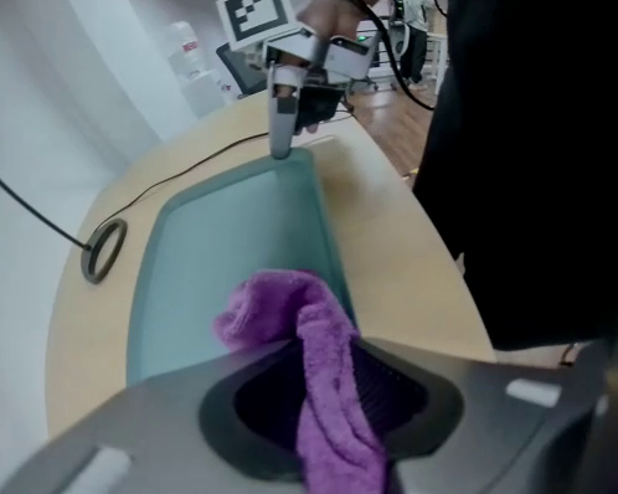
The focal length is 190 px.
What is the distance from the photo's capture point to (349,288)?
0.138 m

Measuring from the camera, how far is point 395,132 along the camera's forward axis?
1.259 m

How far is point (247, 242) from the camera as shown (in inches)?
7.16

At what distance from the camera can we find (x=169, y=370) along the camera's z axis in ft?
0.441

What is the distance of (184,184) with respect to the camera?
0.285 m

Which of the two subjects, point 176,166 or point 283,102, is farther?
point 176,166

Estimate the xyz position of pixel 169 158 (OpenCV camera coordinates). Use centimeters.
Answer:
(-34.4, -21.8, 37.3)

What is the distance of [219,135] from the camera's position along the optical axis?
344 mm

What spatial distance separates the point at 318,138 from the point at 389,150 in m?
1.196

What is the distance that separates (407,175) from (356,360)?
3.992ft

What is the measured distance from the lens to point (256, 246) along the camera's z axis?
0.582 feet

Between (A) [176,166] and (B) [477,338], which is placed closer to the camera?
(B) [477,338]

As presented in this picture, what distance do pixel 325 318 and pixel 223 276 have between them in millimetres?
115

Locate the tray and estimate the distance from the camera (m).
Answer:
[210,267], 0.179 m

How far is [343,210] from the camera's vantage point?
17.4 cm

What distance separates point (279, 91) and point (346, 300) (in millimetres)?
206

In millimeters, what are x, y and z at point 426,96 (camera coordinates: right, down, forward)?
(1255, -1633, 1477)

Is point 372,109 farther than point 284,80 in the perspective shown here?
Yes
